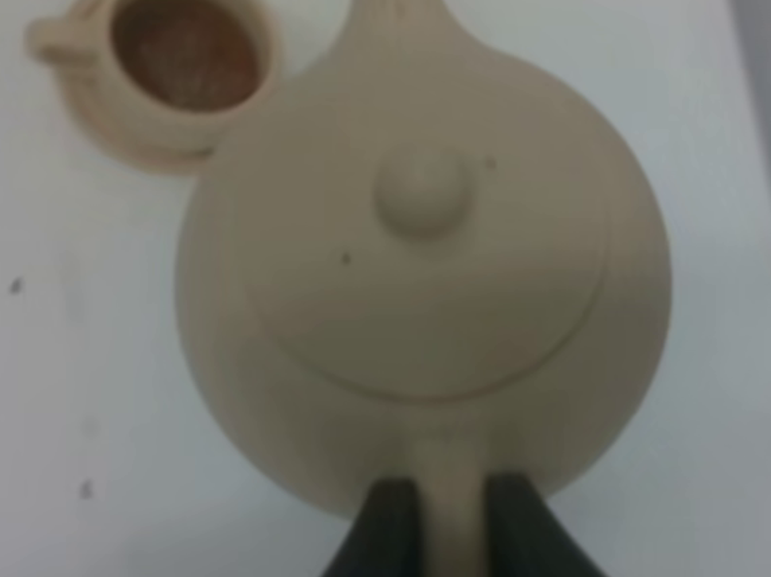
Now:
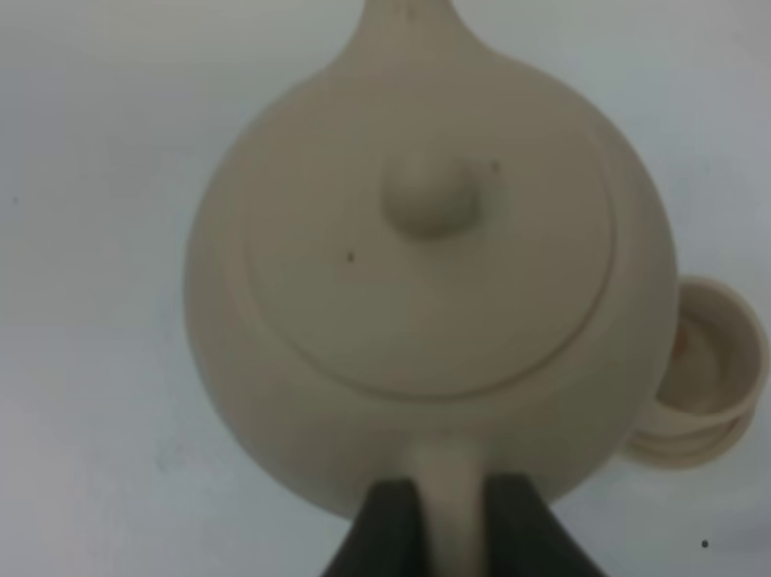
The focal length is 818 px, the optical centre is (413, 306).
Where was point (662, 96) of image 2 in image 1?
out of view
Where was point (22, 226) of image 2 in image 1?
out of view
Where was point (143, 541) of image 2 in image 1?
out of view
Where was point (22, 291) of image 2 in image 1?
out of view
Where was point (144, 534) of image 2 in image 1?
out of view
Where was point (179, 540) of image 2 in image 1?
out of view
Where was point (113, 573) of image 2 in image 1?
out of view
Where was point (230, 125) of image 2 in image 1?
out of view
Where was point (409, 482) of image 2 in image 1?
on the gripper
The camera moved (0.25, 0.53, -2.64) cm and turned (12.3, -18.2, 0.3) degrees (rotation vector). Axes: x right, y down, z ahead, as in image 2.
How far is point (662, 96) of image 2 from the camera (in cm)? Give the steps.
Match in image 1: out of view, so can't triangulate
Depth by eye: about 38.9 cm
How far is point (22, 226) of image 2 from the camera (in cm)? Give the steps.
Match in image 1: out of view, so can't triangulate
Depth by eye: about 34.1 cm
